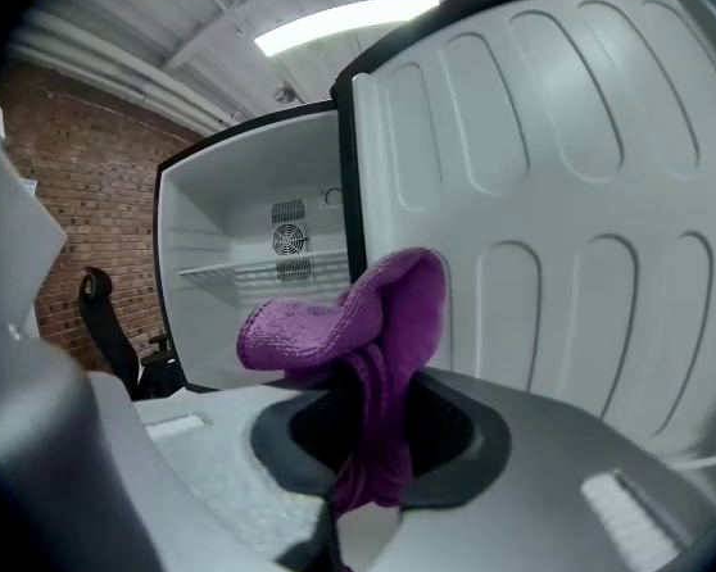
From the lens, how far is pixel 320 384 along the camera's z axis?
0.08 metres

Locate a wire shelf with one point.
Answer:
(245, 271)

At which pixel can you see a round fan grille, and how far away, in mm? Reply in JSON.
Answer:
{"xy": [289, 239], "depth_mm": 417}

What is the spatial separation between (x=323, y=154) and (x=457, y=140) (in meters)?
0.27

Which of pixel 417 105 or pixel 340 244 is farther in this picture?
pixel 340 244

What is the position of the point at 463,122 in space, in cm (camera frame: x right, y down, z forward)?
(7.0, -11.3, 9.4)

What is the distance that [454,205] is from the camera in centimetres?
11.4

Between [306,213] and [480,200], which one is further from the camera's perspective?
[306,213]

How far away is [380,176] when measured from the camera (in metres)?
0.15

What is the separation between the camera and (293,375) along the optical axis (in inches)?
3.31

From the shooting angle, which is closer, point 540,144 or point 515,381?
point 540,144

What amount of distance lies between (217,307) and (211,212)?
0.700 ft

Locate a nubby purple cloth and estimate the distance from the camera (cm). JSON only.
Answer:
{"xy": [352, 321], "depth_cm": 8.4}

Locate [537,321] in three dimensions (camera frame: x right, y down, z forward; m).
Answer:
(0.109, 0.024, 0.089)

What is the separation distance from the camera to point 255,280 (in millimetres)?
455

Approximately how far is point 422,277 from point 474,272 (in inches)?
1.78

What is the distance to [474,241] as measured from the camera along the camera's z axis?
110mm

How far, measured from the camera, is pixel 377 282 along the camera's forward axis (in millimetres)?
95

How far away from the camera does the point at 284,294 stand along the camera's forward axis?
45.2cm

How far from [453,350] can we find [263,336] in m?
0.13
